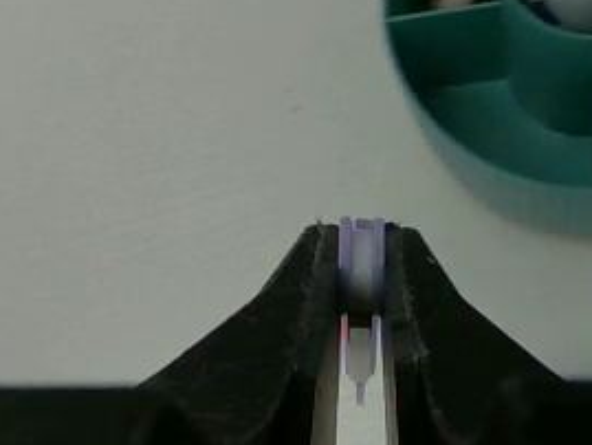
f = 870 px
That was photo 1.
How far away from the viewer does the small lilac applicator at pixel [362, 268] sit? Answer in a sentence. The distance between the lens and the small lilac applicator at pixel [362, 268] is 12.9 cm.
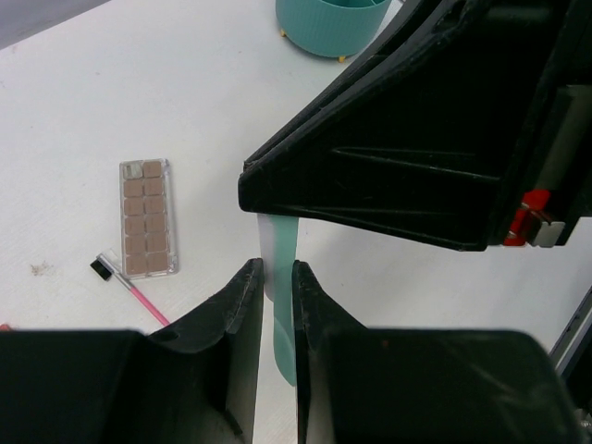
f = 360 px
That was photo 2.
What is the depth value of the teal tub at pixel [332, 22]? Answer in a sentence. Seen from the camera, the teal tub at pixel [332, 22] lies at a depth of 42.4 cm.
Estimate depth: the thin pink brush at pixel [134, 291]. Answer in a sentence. From the viewpoint of this photo, the thin pink brush at pixel [134, 291] is 35.3 cm away.
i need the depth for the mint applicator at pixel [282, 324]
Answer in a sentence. Seen from the camera, the mint applicator at pixel [282, 324] lies at a depth of 16.1 cm.
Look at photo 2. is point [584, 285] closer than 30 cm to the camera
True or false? False
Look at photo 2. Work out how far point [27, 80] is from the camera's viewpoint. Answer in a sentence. From the look of it, point [27, 80] is 41.3 cm from the camera.
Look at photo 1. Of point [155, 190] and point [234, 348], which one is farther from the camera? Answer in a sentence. Between point [155, 190] and point [234, 348], the one that lies farther from the camera is point [155, 190].
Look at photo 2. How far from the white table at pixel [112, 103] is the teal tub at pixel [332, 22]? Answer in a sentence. The distance separating the teal tub at pixel [332, 22] and the white table at pixel [112, 103] is roughly 27.6 cm.
